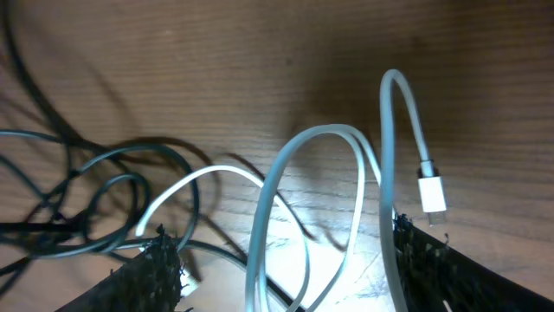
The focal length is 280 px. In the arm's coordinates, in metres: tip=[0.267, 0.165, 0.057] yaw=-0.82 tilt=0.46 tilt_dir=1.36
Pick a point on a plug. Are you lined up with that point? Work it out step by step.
Plug: pixel (431, 191)
Where the gripper would land: (307, 209)
Offset right in the image ≈ 0.064 m
Offset up in the image ≈ 0.014 m
Image right, in the arm's axes = (cos(yaw), sin(yaw)) = (cos(-0.82), sin(-0.82)) = (0.682, -0.731)
Image up, in the arm's axes = (-sin(yaw), cos(yaw)) = (0.731, 0.682)
Move = offset right · image right + offset up · image up = 0.064 · (0.682, -0.731) + 0.014 · (0.731, 0.682) = (0.054, -0.037) m
New position = tip + move = (0.267, 0.165) + (0.054, -0.037) = (0.321, 0.128) m
Distance to move = √(0.054² + (-0.037)²) = 0.065 m
Lined up (within 0.02 m)? 0.065 ≥ 0.02, so no
